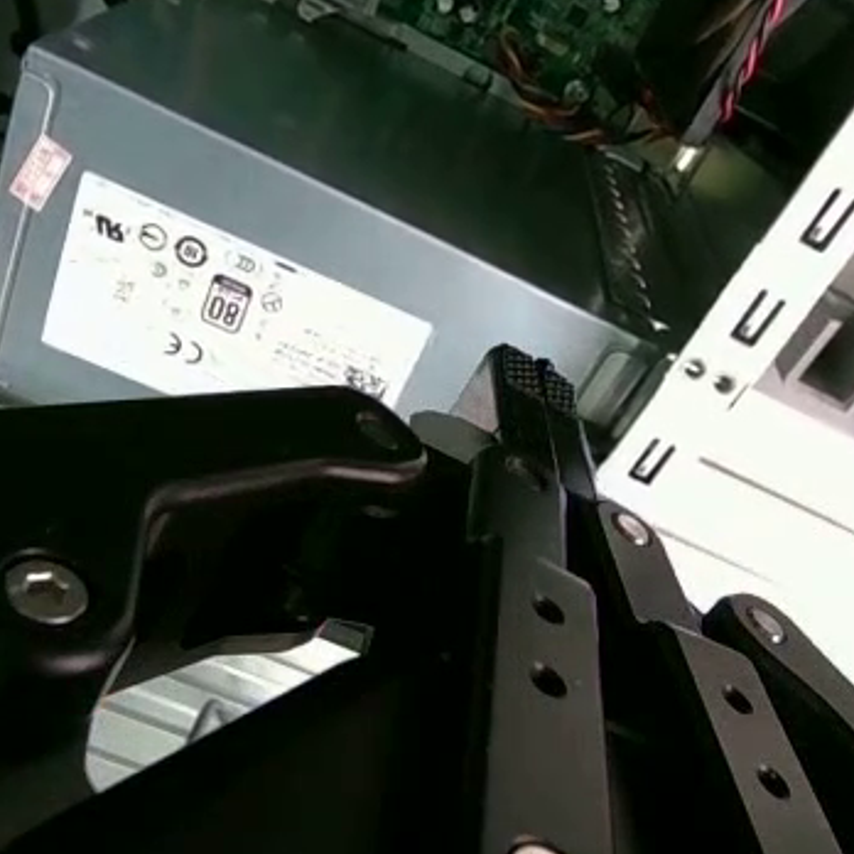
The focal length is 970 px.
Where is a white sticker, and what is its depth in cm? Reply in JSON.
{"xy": [168, 300], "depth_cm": 20.9}
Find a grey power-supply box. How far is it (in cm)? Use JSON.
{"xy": [249, 197], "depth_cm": 19.5}
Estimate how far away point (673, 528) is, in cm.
42.9
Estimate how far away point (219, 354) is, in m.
0.215
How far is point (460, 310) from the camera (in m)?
0.206
